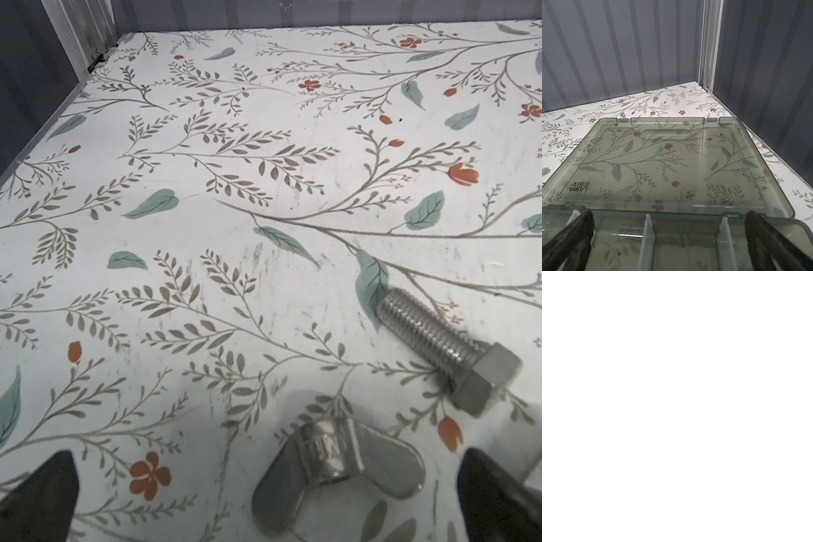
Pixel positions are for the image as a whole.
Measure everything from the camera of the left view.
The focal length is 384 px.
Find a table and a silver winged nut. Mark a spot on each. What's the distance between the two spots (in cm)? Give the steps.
Table: pixel (133, 149), depth ~ 25.8 cm
Silver winged nut: pixel (336, 465), depth ~ 12.1 cm
Difference in the image plane ~ 17.0 cm
Depth difference = 25.8 - 12.1 = 13.7 cm
Straight-line distance = sqrt(difference in the image plane**2 + depth difference**2) = sqrt(17.0**2 + 13.7**2) = 21.8 cm
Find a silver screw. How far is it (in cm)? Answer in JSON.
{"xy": [447, 351], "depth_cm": 14.1}
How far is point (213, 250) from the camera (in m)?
0.198
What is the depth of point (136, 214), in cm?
22.0
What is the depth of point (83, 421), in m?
0.152
